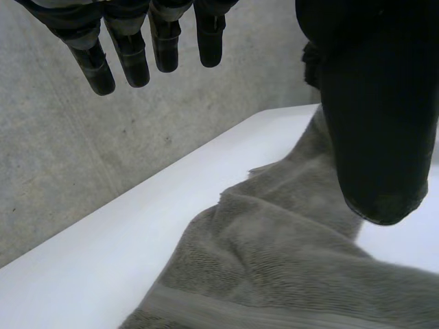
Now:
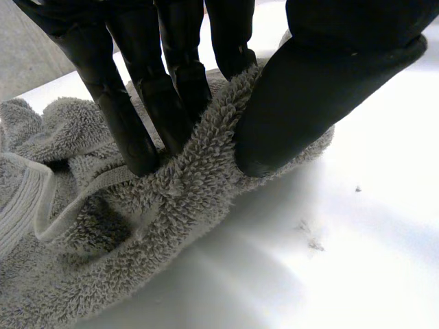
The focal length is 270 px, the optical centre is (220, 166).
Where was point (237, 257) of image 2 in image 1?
out of view
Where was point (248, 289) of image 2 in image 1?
out of view
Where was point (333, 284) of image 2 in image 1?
out of view
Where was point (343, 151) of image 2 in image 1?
[384, 248]
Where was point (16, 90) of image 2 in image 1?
[83, 213]
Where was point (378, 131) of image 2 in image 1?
[408, 228]
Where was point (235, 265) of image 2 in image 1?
out of view
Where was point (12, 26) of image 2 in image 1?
[86, 164]
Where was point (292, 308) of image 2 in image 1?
out of view
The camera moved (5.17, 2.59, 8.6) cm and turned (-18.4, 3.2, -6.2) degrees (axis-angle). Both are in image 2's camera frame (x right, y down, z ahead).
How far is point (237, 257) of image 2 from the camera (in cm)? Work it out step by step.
Same point in image 1: out of view, so can't triangulate
Depth by eye ≈ 21.4 cm
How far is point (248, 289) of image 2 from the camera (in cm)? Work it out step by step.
Same point in image 1: out of view, so can't triangulate
Depth by eye ≈ 19.7 cm
